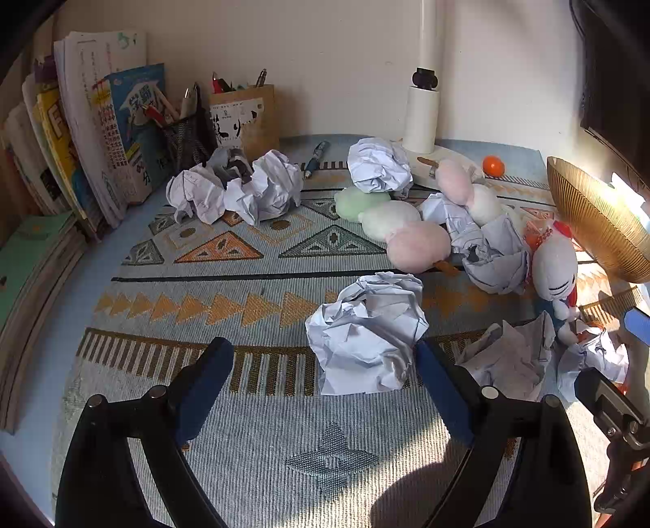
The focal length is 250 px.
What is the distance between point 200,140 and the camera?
0.325 meters

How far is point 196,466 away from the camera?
0.090 m

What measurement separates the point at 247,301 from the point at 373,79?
0.381 metres

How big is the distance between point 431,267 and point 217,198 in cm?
20.2

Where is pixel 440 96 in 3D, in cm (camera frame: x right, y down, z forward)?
(20.4, -30.1, 31.5)

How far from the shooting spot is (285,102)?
34.0 cm

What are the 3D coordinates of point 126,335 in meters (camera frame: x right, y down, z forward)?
(-0.153, 0.050, 0.146)

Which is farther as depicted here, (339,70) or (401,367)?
(339,70)

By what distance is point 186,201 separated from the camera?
214 mm

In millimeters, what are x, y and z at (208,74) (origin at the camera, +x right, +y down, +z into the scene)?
(-188, -325, 286)

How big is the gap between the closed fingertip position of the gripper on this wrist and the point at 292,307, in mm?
41

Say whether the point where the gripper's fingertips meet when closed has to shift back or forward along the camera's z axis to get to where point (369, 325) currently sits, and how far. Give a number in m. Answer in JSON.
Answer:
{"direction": "back", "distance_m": 0.023}

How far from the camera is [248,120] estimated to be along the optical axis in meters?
0.278

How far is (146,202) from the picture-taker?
0.968 feet

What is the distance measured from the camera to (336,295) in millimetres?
170

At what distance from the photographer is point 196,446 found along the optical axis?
0.325ft

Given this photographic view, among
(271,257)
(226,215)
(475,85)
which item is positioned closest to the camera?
(271,257)

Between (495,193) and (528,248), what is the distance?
7.42 inches

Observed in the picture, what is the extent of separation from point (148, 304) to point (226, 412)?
0.115m

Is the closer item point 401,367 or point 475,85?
point 401,367

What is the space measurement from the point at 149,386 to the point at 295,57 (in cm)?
44.4

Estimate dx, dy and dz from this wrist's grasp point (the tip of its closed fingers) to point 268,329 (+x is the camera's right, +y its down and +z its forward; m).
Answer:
(-0.034, 0.002, 0.023)

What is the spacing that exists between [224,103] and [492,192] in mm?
331

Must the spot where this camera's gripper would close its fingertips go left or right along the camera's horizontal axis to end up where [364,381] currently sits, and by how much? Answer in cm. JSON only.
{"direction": "right", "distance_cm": 2.0}

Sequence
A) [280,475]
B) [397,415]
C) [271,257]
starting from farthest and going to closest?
[271,257]
[397,415]
[280,475]

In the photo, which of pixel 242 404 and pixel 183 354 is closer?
pixel 242 404

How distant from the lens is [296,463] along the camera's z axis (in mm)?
97
